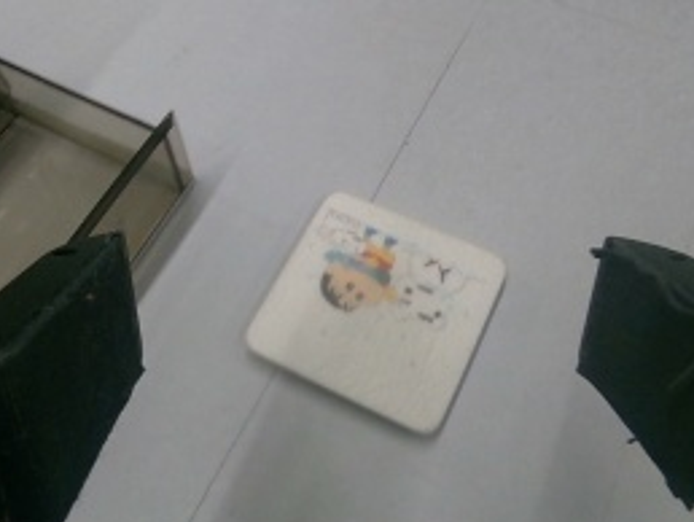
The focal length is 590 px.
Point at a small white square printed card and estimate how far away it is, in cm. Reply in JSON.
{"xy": [375, 313], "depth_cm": 16.0}
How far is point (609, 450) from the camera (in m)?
0.150
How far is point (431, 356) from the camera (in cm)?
15.6
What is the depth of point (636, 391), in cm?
8.5
